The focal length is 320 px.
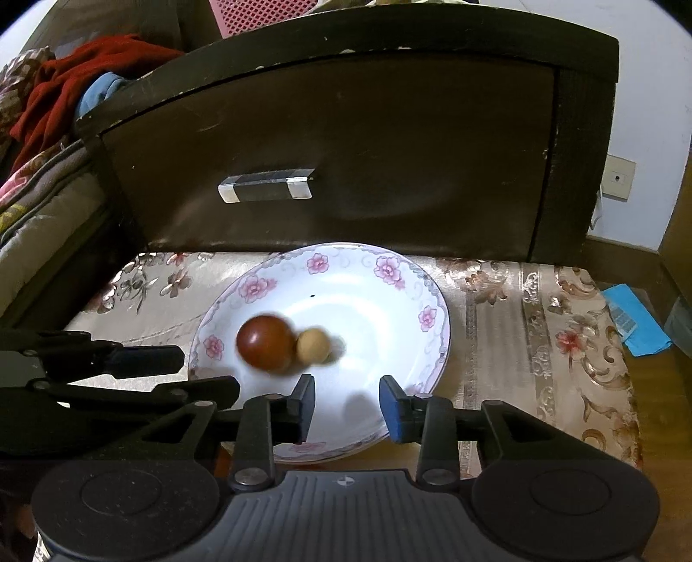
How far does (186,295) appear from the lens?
308mm

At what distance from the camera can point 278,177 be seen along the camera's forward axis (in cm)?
24.0

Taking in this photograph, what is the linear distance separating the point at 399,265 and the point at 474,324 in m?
0.072

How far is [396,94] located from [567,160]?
13.1 centimetres

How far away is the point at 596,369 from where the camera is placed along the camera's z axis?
6.88 inches

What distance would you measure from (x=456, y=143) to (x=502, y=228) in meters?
0.080

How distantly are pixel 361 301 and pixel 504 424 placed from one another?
0.606ft

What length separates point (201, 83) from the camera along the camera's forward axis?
19.9cm

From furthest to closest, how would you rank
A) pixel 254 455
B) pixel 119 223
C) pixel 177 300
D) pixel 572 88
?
pixel 119 223 → pixel 177 300 → pixel 572 88 → pixel 254 455

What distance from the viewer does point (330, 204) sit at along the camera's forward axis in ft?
0.864

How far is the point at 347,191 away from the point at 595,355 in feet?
0.769

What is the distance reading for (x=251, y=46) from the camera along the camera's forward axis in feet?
0.561

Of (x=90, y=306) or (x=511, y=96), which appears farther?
(x=90, y=306)

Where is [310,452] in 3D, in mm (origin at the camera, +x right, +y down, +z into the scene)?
(-20, 79, 159)

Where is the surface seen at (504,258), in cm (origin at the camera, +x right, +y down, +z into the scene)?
(13.4, -4.0, 24.9)

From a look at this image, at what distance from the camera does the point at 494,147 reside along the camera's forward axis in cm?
18.9

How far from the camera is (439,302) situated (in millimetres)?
203

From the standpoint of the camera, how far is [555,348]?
195 millimetres

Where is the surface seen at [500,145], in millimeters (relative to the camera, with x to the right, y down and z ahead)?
(107, -112, 186)

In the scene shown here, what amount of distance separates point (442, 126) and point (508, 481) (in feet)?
0.704

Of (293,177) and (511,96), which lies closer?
(511,96)

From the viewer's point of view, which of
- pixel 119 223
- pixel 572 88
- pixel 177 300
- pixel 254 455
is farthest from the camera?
pixel 119 223

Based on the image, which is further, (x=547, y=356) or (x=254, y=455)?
(x=547, y=356)
